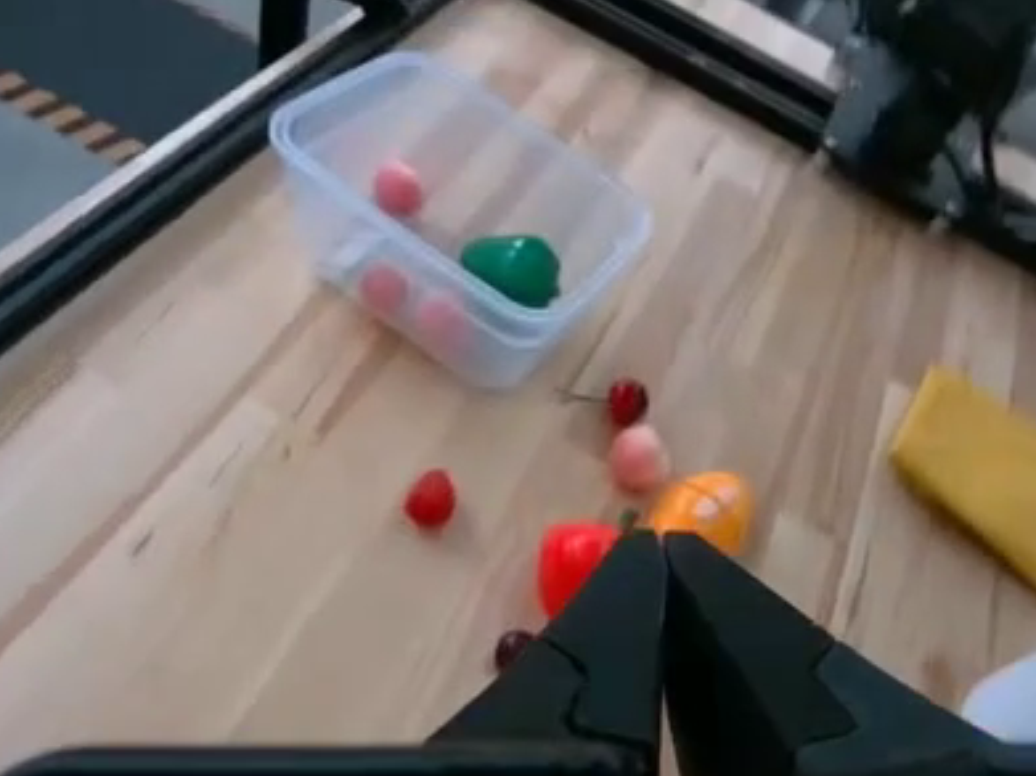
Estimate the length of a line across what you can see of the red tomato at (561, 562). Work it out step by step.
Physical span ≈ 3.8 cm
Edge pixels: (538, 593), (591, 523)
Span in pixels = sqrt((591 - 538)^2 + (593 - 523)^2) = 88 px
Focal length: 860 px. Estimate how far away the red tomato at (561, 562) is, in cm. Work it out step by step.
Distance from the camera = focal length * physical span / span in pixels = 860 * 3.8 / 88 = 37.1 cm
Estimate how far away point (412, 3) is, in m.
0.612
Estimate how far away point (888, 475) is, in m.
0.516
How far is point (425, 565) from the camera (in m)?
0.392
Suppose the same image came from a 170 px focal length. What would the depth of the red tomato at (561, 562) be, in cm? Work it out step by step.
Distance from the camera = focal length * physical span / span in pixels = 170 * 3.8 / 88 = 7.3 cm
